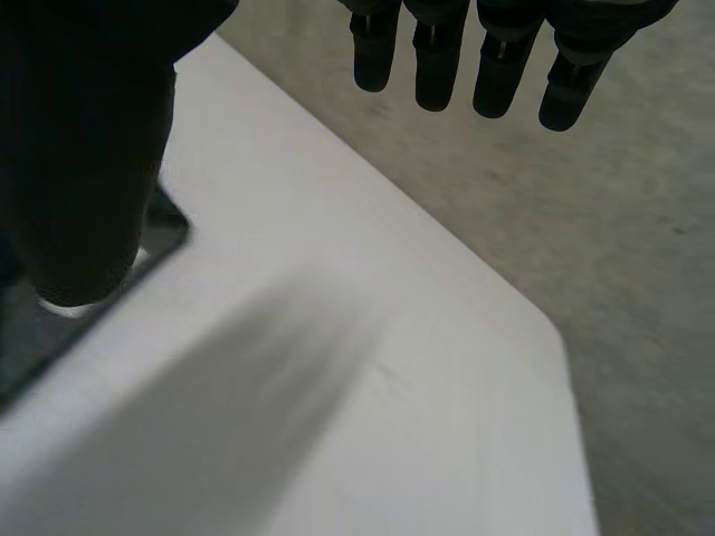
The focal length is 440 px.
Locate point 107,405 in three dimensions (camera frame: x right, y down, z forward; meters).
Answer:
(-0.119, 0.068, 0.211)

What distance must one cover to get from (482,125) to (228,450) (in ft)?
1.808

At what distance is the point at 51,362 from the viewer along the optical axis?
8.24 inches

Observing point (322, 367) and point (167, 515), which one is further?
point (322, 367)

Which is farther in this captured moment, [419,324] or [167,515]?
[419,324]

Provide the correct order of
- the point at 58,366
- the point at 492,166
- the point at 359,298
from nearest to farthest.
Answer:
the point at 58,366, the point at 359,298, the point at 492,166

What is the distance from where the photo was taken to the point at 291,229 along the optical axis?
0.416 m

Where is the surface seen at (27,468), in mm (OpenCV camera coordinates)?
(-132, 83, 176)

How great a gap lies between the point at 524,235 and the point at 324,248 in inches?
14.55

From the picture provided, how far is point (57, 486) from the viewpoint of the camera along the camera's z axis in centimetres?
17.8

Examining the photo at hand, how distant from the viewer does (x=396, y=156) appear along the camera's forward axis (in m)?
0.681

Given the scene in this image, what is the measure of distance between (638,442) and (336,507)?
0.700m

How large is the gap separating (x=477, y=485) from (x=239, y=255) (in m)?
0.250

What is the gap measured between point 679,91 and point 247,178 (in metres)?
0.530

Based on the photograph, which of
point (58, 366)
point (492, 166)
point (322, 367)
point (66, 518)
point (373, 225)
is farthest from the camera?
point (492, 166)

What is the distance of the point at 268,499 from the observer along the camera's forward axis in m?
0.225

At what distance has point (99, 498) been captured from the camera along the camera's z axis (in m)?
0.184

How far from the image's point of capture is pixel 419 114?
646mm

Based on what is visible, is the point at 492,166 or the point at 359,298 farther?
the point at 492,166

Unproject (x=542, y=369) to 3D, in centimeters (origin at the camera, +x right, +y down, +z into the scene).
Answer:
(23.1, 12.8, 53.7)

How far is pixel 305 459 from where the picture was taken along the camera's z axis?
0.254 metres

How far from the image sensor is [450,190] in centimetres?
67.3

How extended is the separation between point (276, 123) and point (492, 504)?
1.601 ft
